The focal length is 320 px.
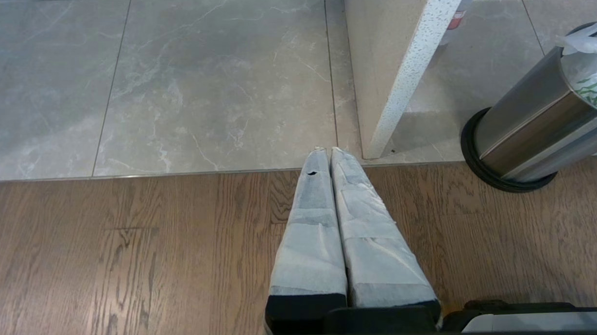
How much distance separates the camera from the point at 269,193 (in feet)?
2.562

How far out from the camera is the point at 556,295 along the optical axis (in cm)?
67.8

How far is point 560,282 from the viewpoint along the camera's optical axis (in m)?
0.688

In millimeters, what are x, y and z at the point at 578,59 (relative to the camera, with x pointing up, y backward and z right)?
(166, -480, 431)

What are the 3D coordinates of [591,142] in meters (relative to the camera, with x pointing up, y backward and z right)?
(0.044, -0.552, 0.523)

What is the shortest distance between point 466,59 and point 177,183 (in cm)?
88.5

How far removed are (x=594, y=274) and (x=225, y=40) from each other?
113.6 centimetres

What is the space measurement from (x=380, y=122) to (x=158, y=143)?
577mm

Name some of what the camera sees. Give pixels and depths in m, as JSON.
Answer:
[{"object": "bin", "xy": [528, 131], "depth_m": 0.619}]

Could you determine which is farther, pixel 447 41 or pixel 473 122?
pixel 447 41

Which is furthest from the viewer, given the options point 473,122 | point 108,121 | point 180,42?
point 180,42

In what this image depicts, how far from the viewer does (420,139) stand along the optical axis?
82.7 centimetres

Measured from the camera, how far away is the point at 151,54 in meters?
0.965

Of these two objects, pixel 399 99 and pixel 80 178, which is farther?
pixel 80 178

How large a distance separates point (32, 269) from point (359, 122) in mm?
870

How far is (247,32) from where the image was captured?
998mm

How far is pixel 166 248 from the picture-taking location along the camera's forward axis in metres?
0.735

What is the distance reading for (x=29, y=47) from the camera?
98.3 centimetres
